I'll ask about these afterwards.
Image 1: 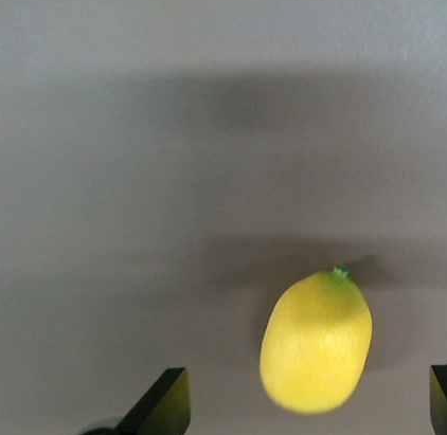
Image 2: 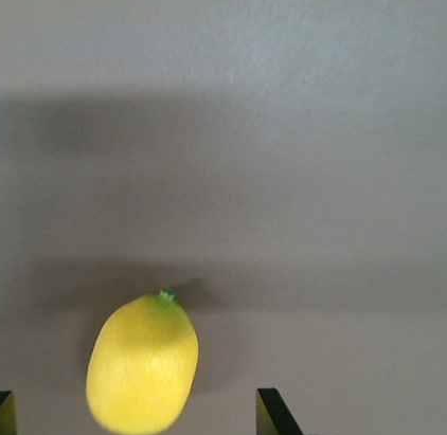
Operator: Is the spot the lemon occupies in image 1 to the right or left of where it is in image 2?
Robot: Right
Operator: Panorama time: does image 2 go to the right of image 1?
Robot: Yes
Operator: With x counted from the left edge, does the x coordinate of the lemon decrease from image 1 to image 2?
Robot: Yes
